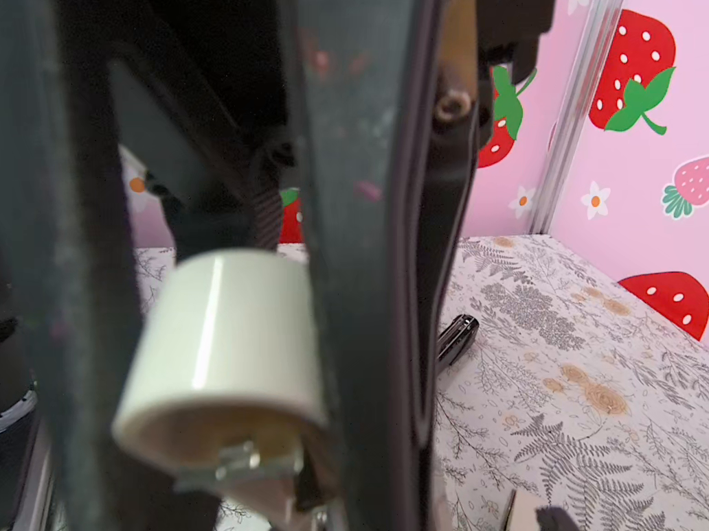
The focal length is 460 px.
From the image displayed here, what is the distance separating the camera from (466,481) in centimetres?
35.8

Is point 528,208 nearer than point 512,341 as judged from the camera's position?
No

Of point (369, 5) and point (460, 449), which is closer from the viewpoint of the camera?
point (369, 5)

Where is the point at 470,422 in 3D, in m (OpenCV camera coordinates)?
(0.108, 0.136, 0.410)

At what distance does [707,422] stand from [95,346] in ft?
1.883

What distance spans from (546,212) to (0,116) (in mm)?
918

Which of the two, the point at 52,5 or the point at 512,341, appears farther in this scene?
the point at 512,341

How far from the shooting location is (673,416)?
17.26 inches

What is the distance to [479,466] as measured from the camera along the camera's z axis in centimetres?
37.0

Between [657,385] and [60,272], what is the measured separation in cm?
58.6

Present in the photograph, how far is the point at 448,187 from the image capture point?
0.083 metres

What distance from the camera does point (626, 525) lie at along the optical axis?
1.080ft

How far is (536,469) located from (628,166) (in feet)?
1.816

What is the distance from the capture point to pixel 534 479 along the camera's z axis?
14.20 inches

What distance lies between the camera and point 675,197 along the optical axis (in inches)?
25.00

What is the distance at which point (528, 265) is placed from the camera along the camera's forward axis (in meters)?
0.709

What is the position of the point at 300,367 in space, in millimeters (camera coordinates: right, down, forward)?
(-5, 9, 44)
